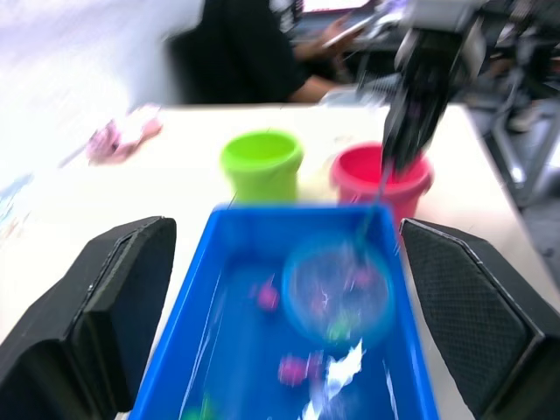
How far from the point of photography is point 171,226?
0.094 meters

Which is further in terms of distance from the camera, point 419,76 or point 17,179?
point 17,179

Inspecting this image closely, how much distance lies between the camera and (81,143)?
70.9cm

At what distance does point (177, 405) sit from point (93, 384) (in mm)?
230

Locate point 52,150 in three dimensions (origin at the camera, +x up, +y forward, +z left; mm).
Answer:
(115, 658, 427)

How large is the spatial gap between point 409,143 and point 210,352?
9.58 inches

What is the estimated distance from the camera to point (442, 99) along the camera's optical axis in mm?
258

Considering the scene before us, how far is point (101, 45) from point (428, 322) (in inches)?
34.29

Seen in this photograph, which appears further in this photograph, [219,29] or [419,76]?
[219,29]

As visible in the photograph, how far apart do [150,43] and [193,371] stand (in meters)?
0.826

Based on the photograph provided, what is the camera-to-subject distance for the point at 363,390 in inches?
10.25

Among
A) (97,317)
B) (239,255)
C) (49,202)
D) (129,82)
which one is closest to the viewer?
(97,317)

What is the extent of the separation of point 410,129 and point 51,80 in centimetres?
68.1

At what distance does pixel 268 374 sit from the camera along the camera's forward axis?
279 mm

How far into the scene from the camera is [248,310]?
329mm

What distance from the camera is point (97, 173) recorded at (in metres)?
0.656

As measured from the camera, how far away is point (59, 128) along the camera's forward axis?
0.669 metres

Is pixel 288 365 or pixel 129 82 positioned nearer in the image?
pixel 288 365

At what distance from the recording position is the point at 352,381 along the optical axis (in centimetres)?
26.6

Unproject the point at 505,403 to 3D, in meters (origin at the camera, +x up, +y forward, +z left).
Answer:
(-0.035, 0.061, -0.042)

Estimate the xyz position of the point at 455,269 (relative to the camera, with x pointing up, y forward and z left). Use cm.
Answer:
(-1.3, 7.4, -3.9)

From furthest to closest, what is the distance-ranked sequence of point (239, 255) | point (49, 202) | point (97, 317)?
point (49, 202) → point (239, 255) → point (97, 317)

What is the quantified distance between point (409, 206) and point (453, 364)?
316 millimetres
